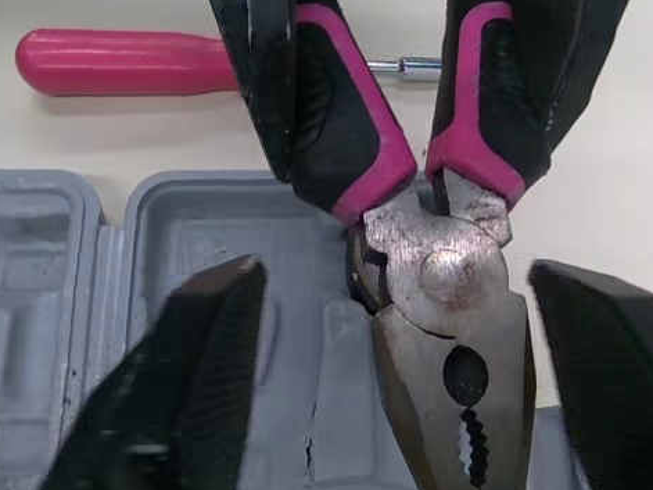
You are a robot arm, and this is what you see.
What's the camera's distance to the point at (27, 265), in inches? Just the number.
7.1
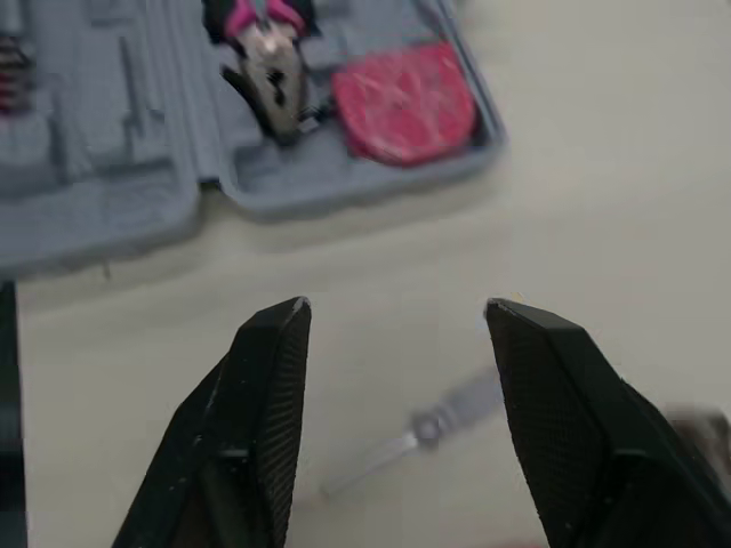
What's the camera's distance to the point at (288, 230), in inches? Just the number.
6.9
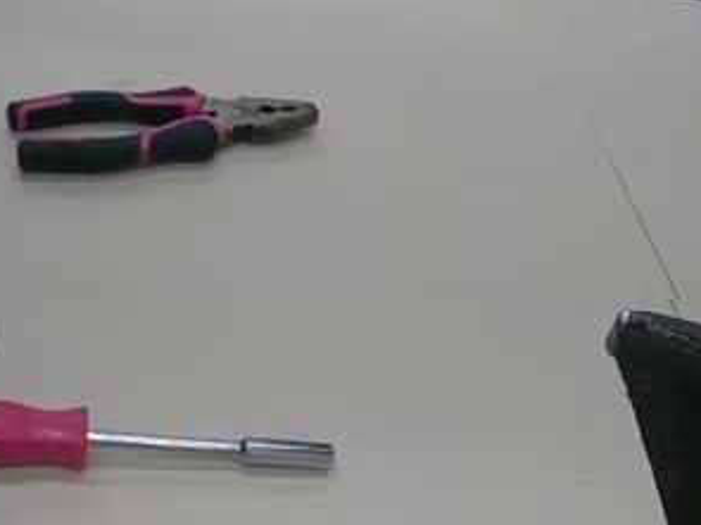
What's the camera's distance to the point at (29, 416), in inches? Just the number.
11.9
